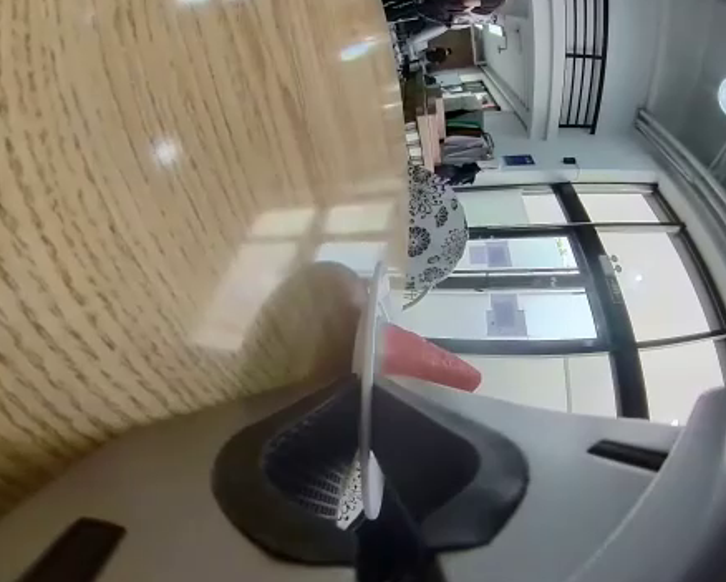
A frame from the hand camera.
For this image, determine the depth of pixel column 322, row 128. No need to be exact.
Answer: 0.1 m
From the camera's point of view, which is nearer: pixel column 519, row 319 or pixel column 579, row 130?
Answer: pixel column 519, row 319
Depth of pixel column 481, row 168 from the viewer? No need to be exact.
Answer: 2.9 m
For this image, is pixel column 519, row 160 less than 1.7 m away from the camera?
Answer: no
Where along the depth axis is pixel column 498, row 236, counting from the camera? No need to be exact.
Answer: 2.8 m
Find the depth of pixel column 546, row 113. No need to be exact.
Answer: 2.8 m
